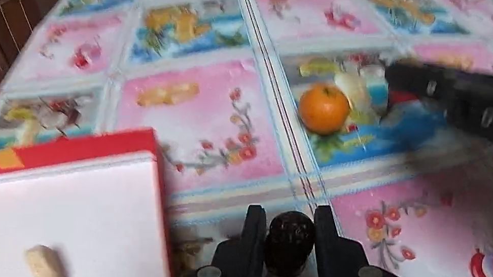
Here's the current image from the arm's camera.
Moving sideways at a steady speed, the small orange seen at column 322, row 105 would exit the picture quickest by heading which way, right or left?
right

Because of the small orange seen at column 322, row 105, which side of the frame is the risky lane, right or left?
right

